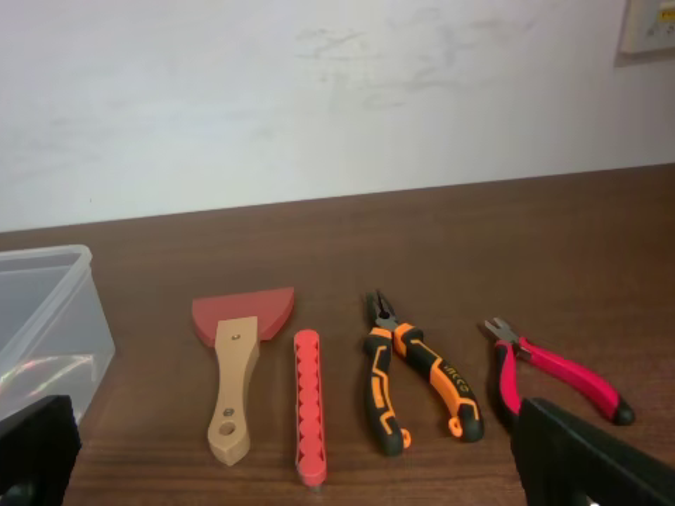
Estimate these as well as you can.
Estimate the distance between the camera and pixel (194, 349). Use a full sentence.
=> The photo places pixel (194, 349) at a depth of 37.5 cm.
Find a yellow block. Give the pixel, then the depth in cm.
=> I don't see any yellow block in this image.
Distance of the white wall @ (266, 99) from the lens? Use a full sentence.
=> From where the picture was taken, the white wall @ (266, 99) is about 56.3 cm away.
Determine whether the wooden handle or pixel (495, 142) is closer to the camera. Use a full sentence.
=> From the camera's viewpoint, the closer of the wooden handle and pixel (495, 142) is the wooden handle.
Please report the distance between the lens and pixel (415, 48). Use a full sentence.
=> Pixel (415, 48) is at a depth of 54.1 cm.
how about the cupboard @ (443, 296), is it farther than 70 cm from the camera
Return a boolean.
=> I can't see the cupboard here.
